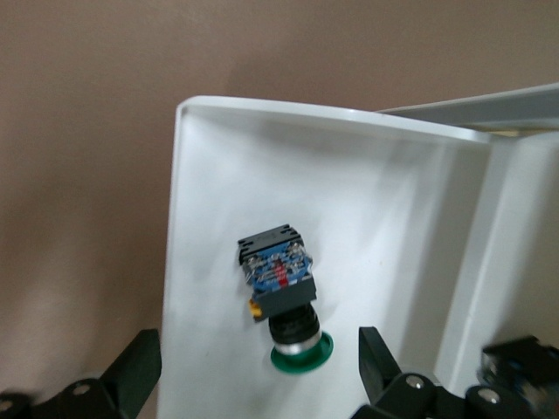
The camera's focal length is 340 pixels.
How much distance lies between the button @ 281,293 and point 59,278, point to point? Straight line: 18.8 cm.
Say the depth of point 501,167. I'd estimate 15.9 cm.
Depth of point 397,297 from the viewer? Roughly 23.4 cm.
